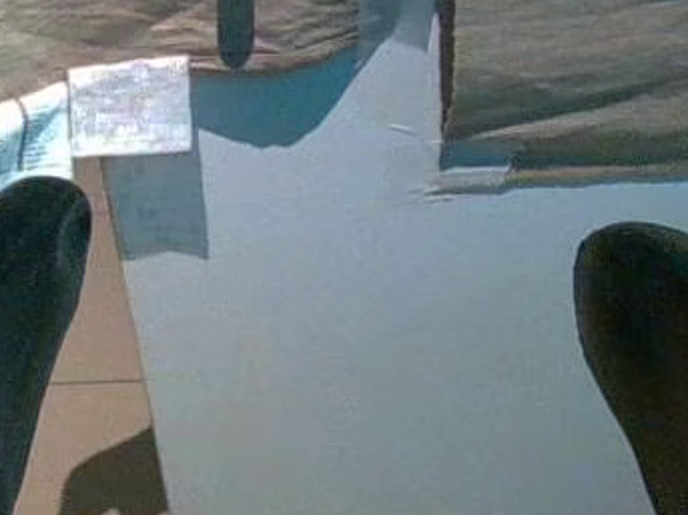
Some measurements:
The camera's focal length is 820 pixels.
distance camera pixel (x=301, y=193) 0.513 meters
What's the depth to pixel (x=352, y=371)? 0.608 meters
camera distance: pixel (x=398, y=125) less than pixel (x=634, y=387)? Nope
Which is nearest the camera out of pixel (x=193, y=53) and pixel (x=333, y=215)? Pixel (x=193, y=53)
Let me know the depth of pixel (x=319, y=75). 0.465 meters
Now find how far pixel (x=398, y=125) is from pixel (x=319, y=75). 0.058 meters
